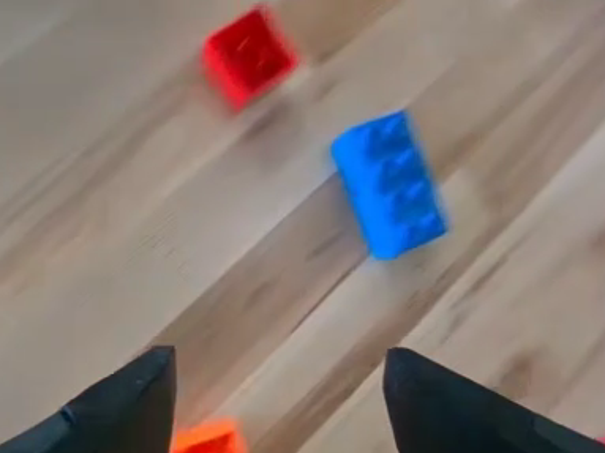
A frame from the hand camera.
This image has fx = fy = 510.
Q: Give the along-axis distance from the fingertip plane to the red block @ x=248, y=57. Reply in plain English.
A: That'd be 6.0 inches.
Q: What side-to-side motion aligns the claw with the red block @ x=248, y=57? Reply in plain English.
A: Estimate: 0.3 inches left.
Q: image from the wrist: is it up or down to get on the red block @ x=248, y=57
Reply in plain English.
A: Go up.
